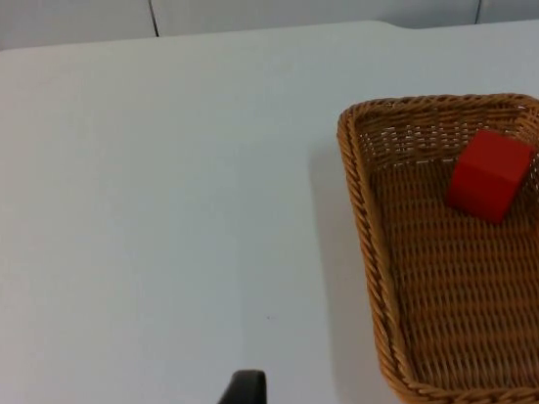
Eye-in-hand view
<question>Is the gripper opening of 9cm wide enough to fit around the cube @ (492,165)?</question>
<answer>Yes.</answer>
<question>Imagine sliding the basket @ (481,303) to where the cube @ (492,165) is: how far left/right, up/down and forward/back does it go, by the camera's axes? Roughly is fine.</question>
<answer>Right 1cm / up 11cm / forward 2cm.</answer>
